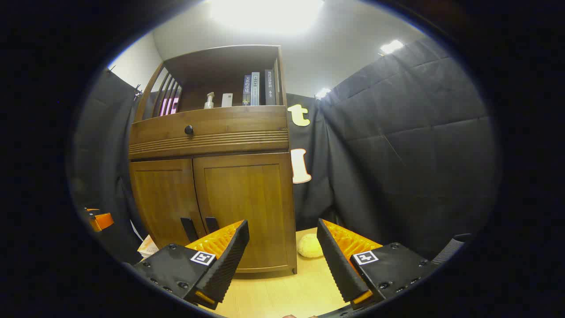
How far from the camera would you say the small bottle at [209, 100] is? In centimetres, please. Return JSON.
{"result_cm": 52.1}

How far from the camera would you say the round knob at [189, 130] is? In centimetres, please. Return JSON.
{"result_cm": 31.1}

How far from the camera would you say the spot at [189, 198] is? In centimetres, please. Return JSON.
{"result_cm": 31.9}

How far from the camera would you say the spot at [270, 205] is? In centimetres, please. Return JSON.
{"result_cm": 37.3}

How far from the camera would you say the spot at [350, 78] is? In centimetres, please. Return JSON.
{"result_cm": 84.1}

